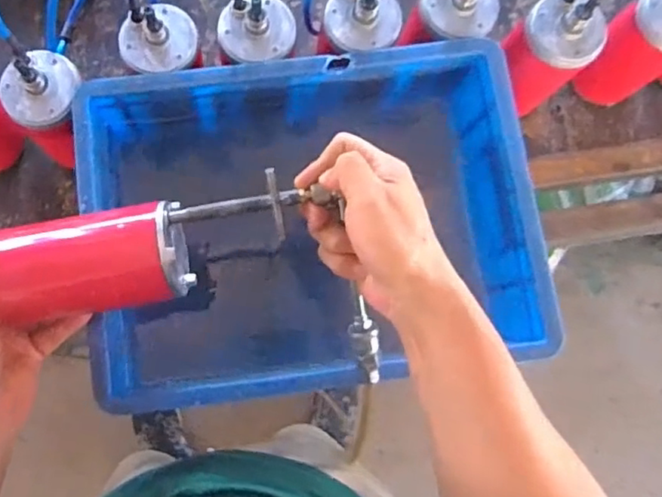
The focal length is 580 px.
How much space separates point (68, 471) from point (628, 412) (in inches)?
52.49

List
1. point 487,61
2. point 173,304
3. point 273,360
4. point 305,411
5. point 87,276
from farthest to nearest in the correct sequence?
point 305,411, point 273,360, point 173,304, point 487,61, point 87,276

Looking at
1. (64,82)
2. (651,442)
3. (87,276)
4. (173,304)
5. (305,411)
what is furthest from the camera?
(651,442)

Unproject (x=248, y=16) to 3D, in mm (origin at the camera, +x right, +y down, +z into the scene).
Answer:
(-76, -212, 521)

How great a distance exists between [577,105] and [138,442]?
1.06m

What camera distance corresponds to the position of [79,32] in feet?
2.13

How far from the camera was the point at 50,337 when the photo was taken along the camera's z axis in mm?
465

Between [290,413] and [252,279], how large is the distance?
72.0 centimetres

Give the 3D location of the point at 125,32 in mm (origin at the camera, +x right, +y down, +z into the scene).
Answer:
(-191, -201, 516)

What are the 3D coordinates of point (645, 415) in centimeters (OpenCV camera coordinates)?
(76.1, 40.7, 154.5)

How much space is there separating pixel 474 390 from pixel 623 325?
51.77 inches

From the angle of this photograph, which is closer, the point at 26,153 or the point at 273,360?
the point at 26,153

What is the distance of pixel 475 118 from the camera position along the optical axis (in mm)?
600

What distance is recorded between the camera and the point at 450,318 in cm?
39.1

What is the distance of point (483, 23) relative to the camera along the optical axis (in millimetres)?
566

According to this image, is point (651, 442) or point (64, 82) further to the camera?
point (651, 442)

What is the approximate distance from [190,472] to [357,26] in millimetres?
426

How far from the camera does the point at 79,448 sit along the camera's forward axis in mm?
1196

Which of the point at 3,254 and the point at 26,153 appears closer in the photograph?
the point at 3,254

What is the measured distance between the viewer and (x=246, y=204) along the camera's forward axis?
43.1cm

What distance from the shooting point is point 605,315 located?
5.062 feet

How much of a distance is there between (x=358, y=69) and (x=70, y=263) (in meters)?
0.31

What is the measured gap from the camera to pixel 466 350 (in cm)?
39.0
